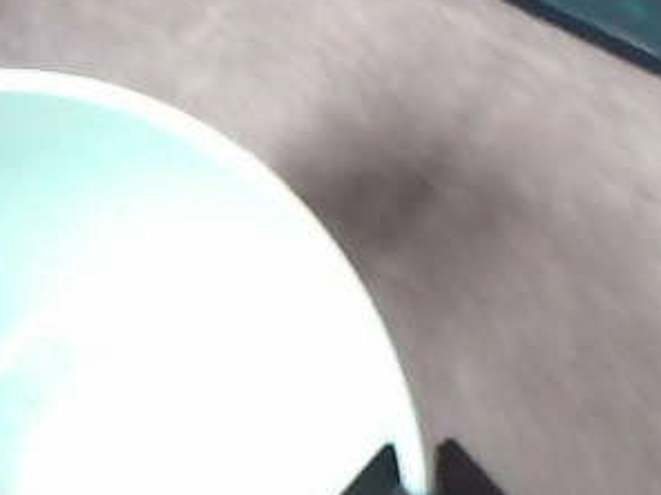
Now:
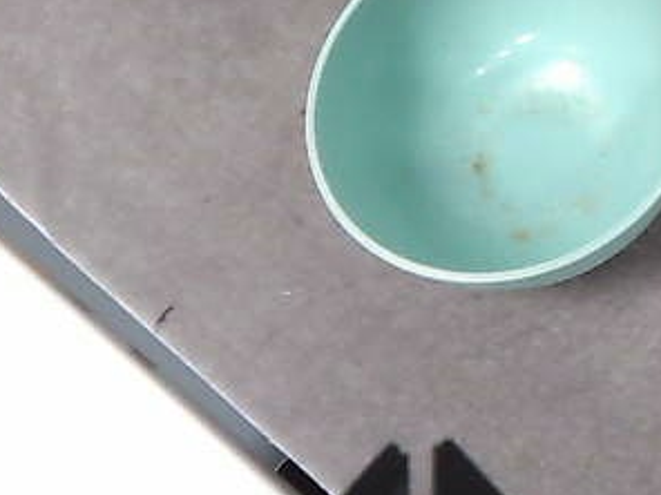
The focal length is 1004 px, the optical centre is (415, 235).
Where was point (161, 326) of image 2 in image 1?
out of view
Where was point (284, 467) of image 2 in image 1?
out of view
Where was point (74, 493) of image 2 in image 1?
out of view
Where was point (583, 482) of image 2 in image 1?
out of view
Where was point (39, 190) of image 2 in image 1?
out of view
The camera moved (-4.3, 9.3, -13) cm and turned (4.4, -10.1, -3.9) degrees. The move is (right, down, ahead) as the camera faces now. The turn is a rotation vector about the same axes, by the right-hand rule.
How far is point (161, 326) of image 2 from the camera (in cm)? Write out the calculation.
In image 1: out of view, so can't triangulate
Depth by eye ≈ 37.0 cm
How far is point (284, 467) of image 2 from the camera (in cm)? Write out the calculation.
In image 1: out of view, so can't triangulate
Depth by eye ≈ 34.1 cm
